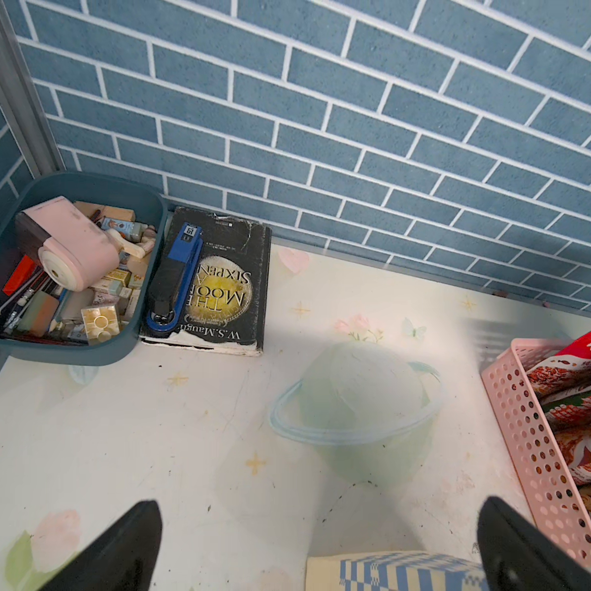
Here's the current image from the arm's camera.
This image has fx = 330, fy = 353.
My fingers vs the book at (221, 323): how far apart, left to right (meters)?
0.13 meters to the left to line up with the book at (221, 323).

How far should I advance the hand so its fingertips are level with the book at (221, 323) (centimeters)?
Roughly 32 centimeters.

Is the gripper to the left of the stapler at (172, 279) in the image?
no

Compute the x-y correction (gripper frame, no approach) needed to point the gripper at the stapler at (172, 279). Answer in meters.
The in-plane displacement from the gripper axis to the stapler at (172, 279) amounts to 0.17 meters to the left and 0.05 meters down.

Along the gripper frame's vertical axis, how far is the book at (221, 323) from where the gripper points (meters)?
For the arm to point straight at the book at (221, 323), its up/down shift in gripper coordinates is 0.12 meters down.

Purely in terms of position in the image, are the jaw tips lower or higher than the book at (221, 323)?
In the image, the jaw tips appear lower than the book at (221, 323).

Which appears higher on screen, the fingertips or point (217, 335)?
Point (217, 335) is higher in the picture.

